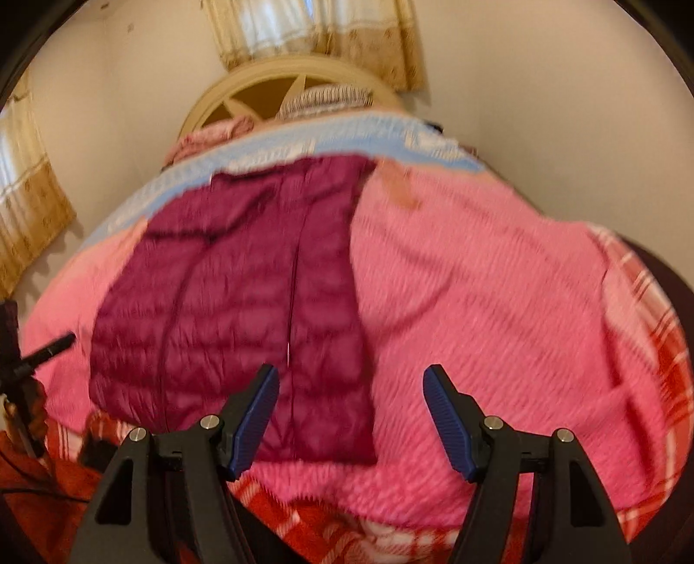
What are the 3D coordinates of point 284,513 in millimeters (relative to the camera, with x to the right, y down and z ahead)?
(-47, 155, 141)

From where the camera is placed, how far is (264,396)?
0.304 ft

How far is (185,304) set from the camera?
266 millimetres

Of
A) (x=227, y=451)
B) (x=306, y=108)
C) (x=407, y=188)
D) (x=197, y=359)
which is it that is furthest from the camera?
(x=306, y=108)

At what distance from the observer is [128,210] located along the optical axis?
0.725 metres

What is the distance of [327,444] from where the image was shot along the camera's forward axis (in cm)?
16.4

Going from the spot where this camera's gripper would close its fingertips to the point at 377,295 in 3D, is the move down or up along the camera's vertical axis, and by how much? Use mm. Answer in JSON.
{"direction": "up", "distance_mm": 39}

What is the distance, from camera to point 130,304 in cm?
28.5

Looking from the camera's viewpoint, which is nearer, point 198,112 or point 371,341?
point 371,341

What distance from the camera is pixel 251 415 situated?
79 millimetres

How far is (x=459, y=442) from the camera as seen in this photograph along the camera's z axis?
7.0 cm

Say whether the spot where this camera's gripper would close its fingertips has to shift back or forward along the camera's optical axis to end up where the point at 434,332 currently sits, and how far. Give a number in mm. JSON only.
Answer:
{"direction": "forward", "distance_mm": 63}

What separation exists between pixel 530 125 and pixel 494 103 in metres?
0.400

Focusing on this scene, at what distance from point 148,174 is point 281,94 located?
1.427 meters

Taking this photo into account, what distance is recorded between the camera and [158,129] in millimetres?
1437

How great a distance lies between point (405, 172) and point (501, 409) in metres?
0.400

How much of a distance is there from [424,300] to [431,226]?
0.396 feet

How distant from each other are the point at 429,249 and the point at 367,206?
0.120 metres

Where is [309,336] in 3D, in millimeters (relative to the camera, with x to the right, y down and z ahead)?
(-33, 32, 219)

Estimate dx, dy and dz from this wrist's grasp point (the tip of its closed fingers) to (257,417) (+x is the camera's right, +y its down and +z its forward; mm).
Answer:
(-33, 5, -46)

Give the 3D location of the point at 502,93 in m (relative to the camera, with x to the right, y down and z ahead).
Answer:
(0.905, -1.213, 1.031)

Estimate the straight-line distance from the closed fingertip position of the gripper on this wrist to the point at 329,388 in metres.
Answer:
0.071

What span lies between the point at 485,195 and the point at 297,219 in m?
0.282

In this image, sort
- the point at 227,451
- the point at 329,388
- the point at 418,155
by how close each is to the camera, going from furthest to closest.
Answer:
the point at 418,155
the point at 329,388
the point at 227,451

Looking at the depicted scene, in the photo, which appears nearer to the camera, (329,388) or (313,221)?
(329,388)

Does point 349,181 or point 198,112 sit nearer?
point 349,181

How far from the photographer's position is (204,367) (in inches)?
8.66
